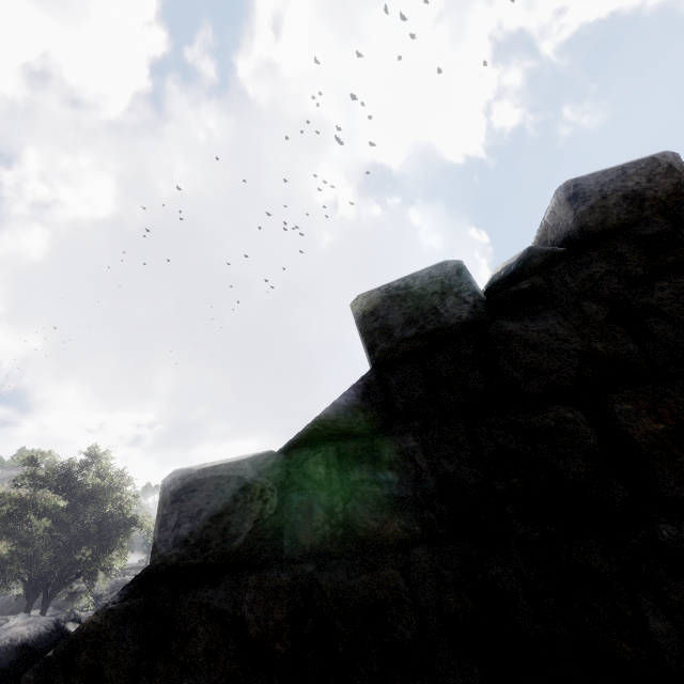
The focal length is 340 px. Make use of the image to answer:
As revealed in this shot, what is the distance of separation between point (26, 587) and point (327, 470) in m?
31.7

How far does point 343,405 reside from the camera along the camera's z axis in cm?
172

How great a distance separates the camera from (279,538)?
146 cm

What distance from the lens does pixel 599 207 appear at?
1875 mm

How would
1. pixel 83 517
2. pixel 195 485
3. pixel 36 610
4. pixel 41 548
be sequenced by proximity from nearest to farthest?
pixel 195 485, pixel 41 548, pixel 83 517, pixel 36 610

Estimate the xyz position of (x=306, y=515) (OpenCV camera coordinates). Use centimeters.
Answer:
(-16, 76, 149)

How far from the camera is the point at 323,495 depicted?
1516 mm

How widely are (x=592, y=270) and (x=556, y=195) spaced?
1.87 ft

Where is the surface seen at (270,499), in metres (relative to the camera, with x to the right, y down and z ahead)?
(-0.32, 0.71, 1.53)

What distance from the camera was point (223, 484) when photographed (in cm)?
162

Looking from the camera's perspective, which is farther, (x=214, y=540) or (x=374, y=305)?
(x=374, y=305)

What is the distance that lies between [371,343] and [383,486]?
2.35ft

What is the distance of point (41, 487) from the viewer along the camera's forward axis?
2425 cm

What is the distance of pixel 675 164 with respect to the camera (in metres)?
1.84

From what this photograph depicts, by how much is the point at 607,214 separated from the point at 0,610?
6112 cm

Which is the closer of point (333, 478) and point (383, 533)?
point (383, 533)

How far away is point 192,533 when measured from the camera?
60.7 inches

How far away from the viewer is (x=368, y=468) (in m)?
1.53

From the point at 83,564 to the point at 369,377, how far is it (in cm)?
3215

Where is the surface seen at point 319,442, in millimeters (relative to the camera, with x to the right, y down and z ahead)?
(-111, 487, 1647)

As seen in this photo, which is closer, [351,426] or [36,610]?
[351,426]

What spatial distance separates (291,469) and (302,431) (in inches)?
7.3

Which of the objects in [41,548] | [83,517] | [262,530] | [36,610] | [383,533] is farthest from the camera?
[36,610]
